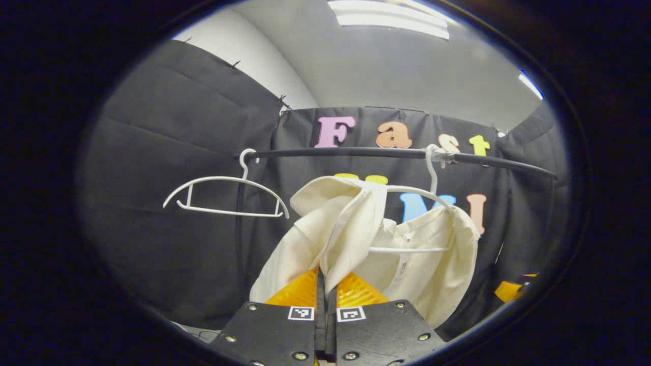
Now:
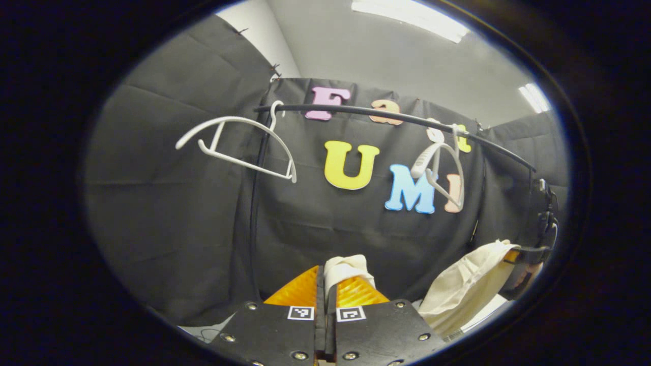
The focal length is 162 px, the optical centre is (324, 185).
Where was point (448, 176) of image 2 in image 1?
[469, 196]
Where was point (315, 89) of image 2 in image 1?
[321, 120]
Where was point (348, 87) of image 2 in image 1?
[352, 114]
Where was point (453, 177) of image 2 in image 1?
[475, 197]
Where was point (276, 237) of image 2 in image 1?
hidden
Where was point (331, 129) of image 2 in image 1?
[339, 162]
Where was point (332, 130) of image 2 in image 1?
[340, 163]
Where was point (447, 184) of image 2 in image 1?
[467, 206]
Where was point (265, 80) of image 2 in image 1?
[273, 114]
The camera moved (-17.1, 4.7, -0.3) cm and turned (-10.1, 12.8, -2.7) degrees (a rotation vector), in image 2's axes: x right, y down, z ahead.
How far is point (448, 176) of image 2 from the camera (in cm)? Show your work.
Match in image 1: (469, 196)
Lens distortion: too large to triangulate
Estimated depth ~ 88.4 cm
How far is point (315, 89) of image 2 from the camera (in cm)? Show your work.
Match in image 1: (321, 120)
Lens distortion: too large to triangulate
Estimated depth ~ 104.6 cm
